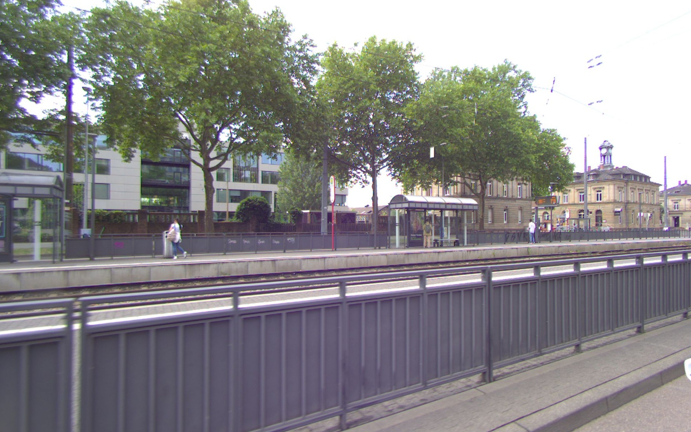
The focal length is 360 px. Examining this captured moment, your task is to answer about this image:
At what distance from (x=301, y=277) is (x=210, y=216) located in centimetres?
1641

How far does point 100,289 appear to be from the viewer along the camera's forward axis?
9.89 meters

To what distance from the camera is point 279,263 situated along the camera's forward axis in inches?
524

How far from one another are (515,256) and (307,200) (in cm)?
3421

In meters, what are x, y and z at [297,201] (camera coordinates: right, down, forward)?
(-6.56, -1.91, 50.08)

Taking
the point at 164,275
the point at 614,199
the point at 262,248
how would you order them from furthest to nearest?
the point at 614,199, the point at 262,248, the point at 164,275

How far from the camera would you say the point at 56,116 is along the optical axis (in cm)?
2202

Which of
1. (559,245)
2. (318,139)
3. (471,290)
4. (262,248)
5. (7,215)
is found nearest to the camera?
(471,290)

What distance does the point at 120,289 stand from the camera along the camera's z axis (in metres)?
10.0

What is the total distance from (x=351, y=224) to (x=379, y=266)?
26559mm

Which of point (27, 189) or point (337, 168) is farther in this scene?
point (337, 168)

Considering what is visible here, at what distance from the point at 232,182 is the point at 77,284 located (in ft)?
197

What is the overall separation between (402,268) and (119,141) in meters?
21.7

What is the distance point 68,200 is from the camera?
70.1ft

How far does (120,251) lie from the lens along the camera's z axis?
14573mm

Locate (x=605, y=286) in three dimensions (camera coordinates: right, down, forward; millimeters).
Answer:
(2976, 779, 4108)

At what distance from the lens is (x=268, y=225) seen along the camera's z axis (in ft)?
118

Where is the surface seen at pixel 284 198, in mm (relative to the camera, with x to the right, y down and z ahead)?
(-8516, -2327, 50749)

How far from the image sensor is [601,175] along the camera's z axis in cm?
7295

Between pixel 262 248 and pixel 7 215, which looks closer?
pixel 7 215

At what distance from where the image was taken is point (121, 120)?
72.8 ft

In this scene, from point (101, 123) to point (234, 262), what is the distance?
15.5m

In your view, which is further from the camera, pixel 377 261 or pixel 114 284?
pixel 377 261
